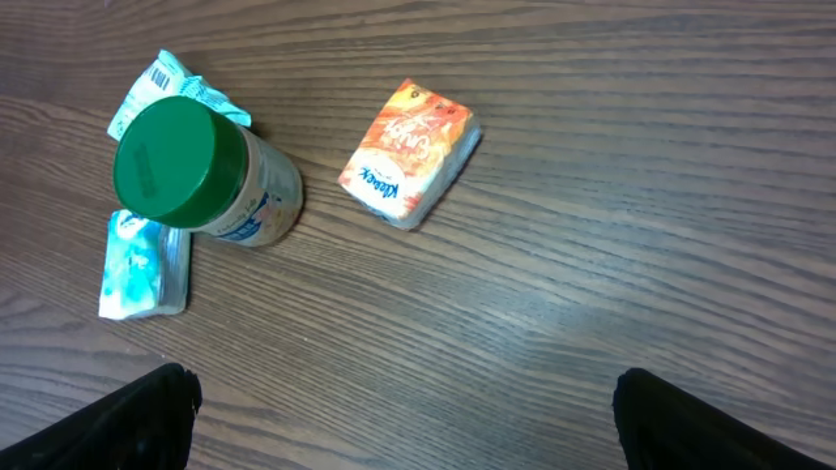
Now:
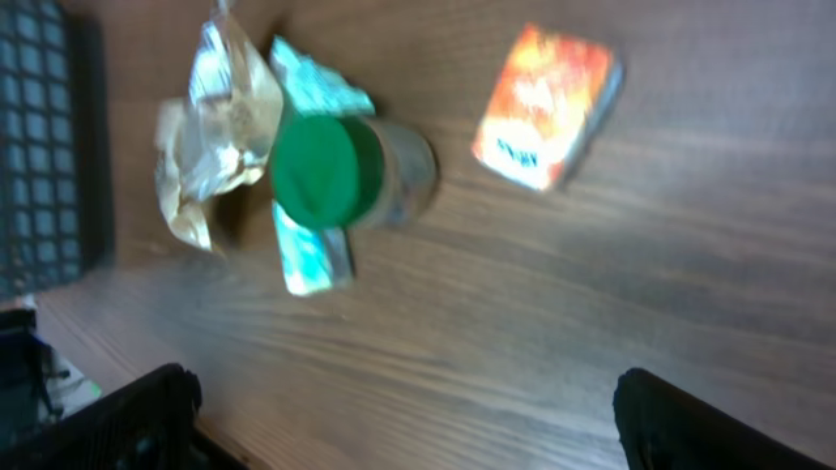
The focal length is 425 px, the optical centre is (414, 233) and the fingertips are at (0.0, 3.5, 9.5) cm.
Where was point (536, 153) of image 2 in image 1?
[397, 185]
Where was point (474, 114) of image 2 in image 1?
[349, 151]
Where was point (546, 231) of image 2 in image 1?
[399, 270]
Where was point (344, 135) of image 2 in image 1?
[209, 122]
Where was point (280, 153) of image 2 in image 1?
[136, 126]
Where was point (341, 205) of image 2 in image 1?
[186, 193]
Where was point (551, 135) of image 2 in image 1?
[412, 171]
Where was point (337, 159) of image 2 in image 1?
[194, 143]
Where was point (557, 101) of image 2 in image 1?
[421, 142]
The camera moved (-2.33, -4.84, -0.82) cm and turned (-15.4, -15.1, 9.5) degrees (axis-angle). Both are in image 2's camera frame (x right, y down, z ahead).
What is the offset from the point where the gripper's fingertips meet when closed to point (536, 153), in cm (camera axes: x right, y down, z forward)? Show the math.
Match in image 1: (397, 185)
Lens distortion: small
Corrected for the turn = (397, 185) rotated by (15.4, 15.1, -9.5) degrees = (495, 54)
Shift in y = 54 - 153 = -99 px
Pixels from centre = 54 - 233 = -179 px
Depth = (focal length * move down - pixels from centre * move ahead) / shift = (425 * (-4.84) - (-179) * (-0.82)) / (-99) = (-2057 - 146.78) / (-99) = -2203.78 / (-99) = 22.3 cm
Right of the camera = (x - centre x) * depth / focal length = (536 - 414) * 22.3 / 425 = 6.4 cm
Down from the camera = (y - centre y) * depth / focal length = (153 - 233) * 22.3 / 425 = -4.2 cm
From the fingertips = (right, down, depth) - fingertips = (6.4, -4.2, 22.3) - (0.0, 3.5, 9.5) = (6.4, -7.7, 12.8) cm
Would closing now pinch that exact spot? no
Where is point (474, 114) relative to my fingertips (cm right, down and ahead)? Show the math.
Match in image 1: (349, 151)
Lens distortion: small
Corrected for the turn = (349, 151) rotated by (15.4, 15.1, -9.5) degrees = (437, 28)
Shift in y = 28 - 114 = -86 px
Pixels from centre = 28 - 233 = -205 px
Depth = (focal length * move down - pixels from centre * move ahead) / shift = (425 * (-4.84) - (-205) * (-0.82)) / (-86) = (-2057 - 168.1) / (-86) = -2225.1 / (-86) = 25.9 cm
Right of the camera = (x - centre x) * depth / focal length = (474 - 414) * 25.9 / 425 = 3.7 cm
Down from the camera = (y - centre y) * depth / focal length = (114 - 233) * 25.9 / 425 = -7.3 cm
From the fingertips = (right, down, depth) - fingertips = (3.7, -7.3, 25.9) - (0.0, 3.5, 9.5) = (3.7, -10.8, 16.4) cm
Would closing now pinch that exact spot? no
